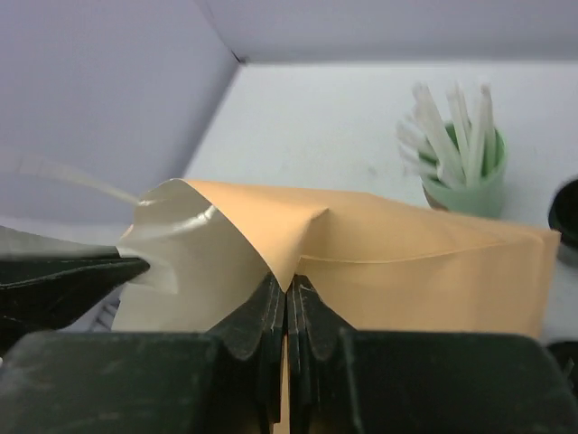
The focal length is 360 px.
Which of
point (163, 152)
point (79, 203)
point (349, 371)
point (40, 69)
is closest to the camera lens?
point (349, 371)

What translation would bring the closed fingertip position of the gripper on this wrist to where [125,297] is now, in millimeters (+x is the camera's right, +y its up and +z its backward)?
(-119, -43, -117)

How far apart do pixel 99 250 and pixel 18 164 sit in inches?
22.90

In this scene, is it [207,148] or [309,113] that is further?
[207,148]

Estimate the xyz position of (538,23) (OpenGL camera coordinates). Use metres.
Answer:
(0.430, 0.329, -0.601)

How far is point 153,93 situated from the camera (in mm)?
862

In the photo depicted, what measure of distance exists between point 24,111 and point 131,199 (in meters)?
0.29

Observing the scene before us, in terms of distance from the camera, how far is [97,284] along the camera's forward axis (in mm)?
247

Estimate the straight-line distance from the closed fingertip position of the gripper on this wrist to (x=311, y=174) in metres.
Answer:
0.57

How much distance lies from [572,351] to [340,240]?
1.153 feet

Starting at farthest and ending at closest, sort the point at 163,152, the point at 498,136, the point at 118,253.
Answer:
the point at 163,152 > the point at 498,136 > the point at 118,253

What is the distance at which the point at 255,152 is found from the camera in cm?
79.4

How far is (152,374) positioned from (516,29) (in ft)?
2.65

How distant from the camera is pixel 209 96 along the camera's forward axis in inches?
39.62

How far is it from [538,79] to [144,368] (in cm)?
73.6

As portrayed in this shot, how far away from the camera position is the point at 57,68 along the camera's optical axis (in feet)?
2.23

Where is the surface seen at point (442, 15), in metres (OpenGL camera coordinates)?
(0.293, 0.375, -0.661)

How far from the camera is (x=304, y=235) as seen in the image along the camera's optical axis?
0.15m

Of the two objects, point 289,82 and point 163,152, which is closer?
point 289,82

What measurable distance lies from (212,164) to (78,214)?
1.034ft

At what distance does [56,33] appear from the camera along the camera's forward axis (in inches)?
26.13

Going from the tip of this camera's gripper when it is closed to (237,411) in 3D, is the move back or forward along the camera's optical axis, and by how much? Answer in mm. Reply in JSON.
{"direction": "back", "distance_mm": 108}

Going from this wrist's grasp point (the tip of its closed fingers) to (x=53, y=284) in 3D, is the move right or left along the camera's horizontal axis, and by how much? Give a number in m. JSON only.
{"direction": "left", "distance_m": 0.149}

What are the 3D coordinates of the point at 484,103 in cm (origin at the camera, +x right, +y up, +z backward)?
(23.8, 13.5, -42.5)

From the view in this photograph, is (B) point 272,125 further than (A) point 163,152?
No

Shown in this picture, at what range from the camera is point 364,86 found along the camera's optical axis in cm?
73.0

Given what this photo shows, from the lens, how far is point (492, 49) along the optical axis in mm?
637
